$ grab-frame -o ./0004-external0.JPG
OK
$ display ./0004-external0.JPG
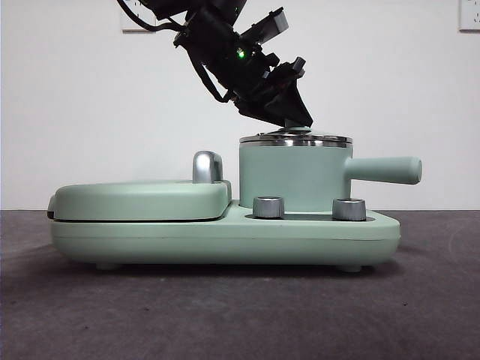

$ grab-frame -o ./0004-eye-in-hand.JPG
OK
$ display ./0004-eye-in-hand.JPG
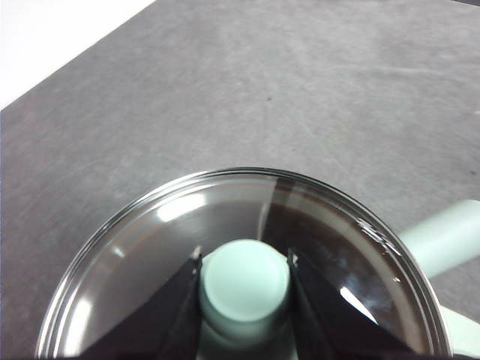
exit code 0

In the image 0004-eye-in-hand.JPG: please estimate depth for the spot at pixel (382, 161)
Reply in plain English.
The distance from the camera to the spot at pixel (382, 161) is 0.374 metres.

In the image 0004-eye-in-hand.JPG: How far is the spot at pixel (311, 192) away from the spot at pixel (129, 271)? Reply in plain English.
Straight-line distance, the spot at pixel (311, 192) to the spot at pixel (129, 271): 0.099 metres.

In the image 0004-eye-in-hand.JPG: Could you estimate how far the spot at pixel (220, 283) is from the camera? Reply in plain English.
The camera is separated from the spot at pixel (220, 283) by 0.105 metres.

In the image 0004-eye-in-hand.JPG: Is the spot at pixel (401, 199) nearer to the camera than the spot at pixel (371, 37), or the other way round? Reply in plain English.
Between the spot at pixel (371, 37) and the spot at pixel (401, 199), the one more in the foreground is the spot at pixel (401, 199).

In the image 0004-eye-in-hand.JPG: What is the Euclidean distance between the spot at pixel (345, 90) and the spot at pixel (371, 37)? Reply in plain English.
The segment joining the spot at pixel (345, 90) and the spot at pixel (371, 37) has a length of 0.134 metres.

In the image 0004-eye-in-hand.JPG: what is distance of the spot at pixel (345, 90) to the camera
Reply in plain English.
The picture puts the spot at pixel (345, 90) at a depth of 0.445 metres.

